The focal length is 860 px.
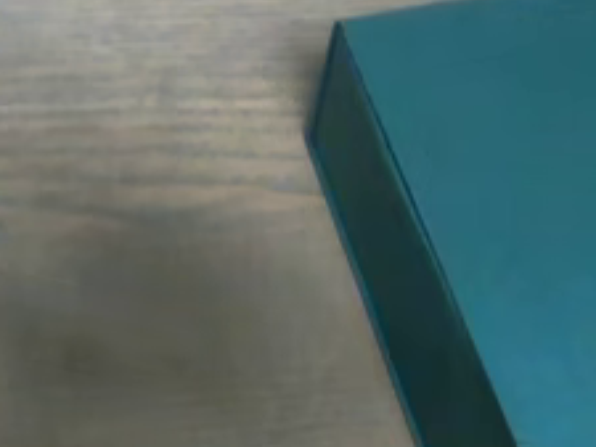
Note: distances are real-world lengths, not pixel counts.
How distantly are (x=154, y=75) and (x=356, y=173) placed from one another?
124mm

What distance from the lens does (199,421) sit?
329 mm

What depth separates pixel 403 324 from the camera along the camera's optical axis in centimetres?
32.5

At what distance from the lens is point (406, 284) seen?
313mm

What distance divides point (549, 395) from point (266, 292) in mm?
131

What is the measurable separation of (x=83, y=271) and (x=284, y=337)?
3.47 inches

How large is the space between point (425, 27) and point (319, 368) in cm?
13.7

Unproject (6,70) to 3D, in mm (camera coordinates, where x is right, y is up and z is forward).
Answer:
(-139, 73, 397)

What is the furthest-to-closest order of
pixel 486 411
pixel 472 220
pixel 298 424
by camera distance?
pixel 298 424 > pixel 472 220 > pixel 486 411

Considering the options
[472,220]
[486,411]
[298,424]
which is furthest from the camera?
[298,424]

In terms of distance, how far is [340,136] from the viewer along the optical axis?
0.352 metres

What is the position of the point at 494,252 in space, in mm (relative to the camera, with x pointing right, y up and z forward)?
(61, -10, 287)

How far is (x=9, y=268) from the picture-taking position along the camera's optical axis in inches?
13.73

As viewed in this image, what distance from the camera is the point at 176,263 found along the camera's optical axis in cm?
36.0

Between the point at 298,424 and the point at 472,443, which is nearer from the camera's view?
the point at 472,443

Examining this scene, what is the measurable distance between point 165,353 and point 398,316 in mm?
92

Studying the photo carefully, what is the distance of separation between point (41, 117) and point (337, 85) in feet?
0.465

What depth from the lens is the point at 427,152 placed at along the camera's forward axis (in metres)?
0.304

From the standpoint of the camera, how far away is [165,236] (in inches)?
14.40

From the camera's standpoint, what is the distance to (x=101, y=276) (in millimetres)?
353

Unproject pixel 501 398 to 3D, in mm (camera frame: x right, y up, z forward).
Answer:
(59, -52, 263)
